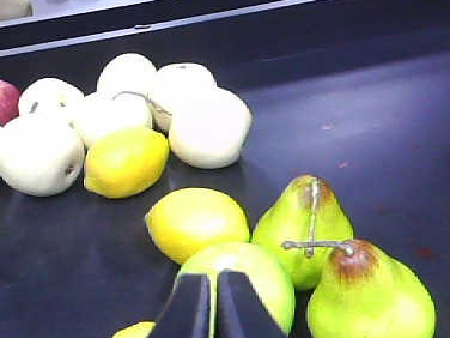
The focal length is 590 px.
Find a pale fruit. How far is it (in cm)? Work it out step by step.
Pixel: (193, 217)
Opposite edges: (150, 236), (240, 205)
Apparent span = √((240 - 150)² + (236 - 205)²) = 95 px
Real span ≈ 7.7 cm
Depth = focal length × real span / apparent span = 590 × 7.7 / 95 = 47.8 cm
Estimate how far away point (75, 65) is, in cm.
79.7
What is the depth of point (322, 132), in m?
0.641
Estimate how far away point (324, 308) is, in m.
0.367
